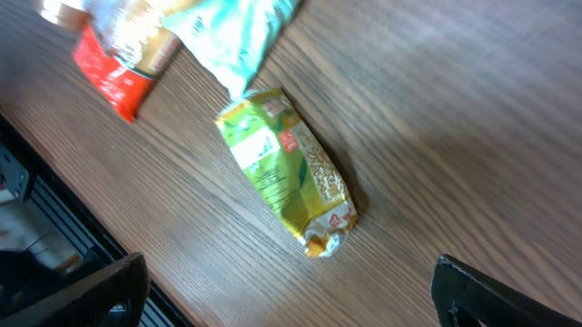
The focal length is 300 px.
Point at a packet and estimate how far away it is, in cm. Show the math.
Location: (287, 167)
Endpoints: (241, 101), (341, 244)
Apparent span = √((341 − 241)² + (244 − 101)²) = 174 px
Real span ≈ 13.5 cm
Distance from the camera = focal length × real span ÷ apparent span = 300 × 13.5 ÷ 174 = 23.3 cm
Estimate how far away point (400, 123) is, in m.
0.221
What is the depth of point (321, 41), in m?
0.228
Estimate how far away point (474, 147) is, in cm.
20.6
